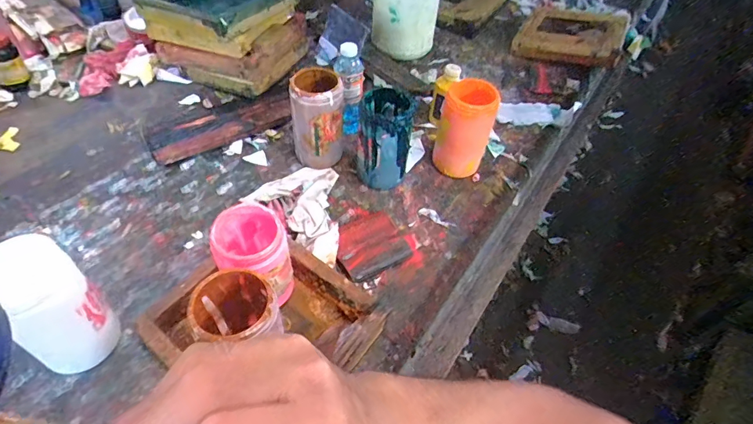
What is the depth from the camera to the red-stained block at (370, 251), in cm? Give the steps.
Edge pixels: (337, 263), (400, 230)
Physical span parallel to the image plane ≈ 11.7 cm
Apparent span = √((400 - 337)² + (263 - 230)²) = 71 px
Focal length ≈ 430 px
Depth = focal length × physical span / apparent span = 430 × 11.7 / 71 = 70.9 cm
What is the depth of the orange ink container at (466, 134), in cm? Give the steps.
Edge pixels: (479, 78), (449, 177)
Physical span parallel to the image plane ≈ 19.2 cm
Apparent span = √((479 - 449)² + (177 - 78)²) = 103 px
Depth = focal length × physical span / apparent span = 430 × 19.2 / 103 = 80.2 cm
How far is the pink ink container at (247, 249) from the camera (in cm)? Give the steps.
Edge pixels: (222, 211), (281, 306)
Physical span parallel to the image plane ≈ 15.1 cm
Apparent span = √((281 - 222)² + (306 - 211)²) = 112 px
Depth = focal length × physical span / apparent span = 430 × 15.1 / 112 = 58.0 cm
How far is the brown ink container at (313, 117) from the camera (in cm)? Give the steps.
Edge pixels: (314, 66), (322, 168)
Physical span parallel to the image plane ≈ 19.2 cm
Apparent span = √((322 - 314)² + (168 - 66)²) = 102 px
Depth = focal length × physical span / apparent span = 430 × 19.2 / 102 = 80.9 cm
